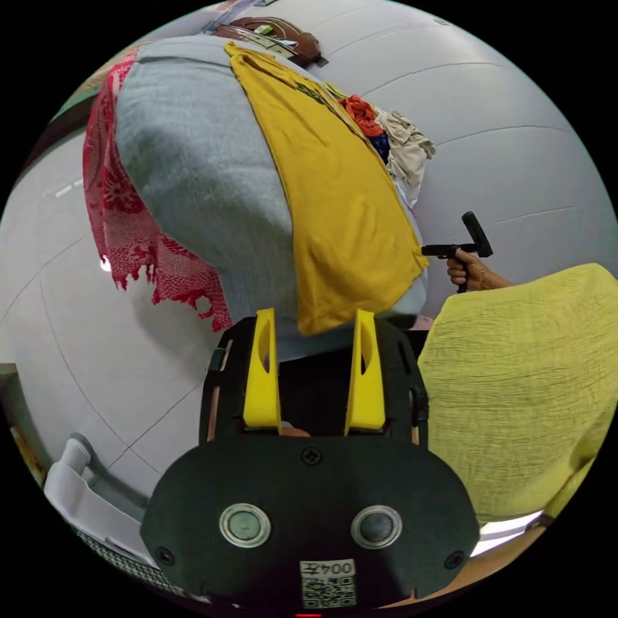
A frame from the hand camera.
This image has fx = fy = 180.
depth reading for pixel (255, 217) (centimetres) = 15.5
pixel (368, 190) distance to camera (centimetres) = 38.4
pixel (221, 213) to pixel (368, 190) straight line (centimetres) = 39.8
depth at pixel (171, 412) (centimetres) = 61.9
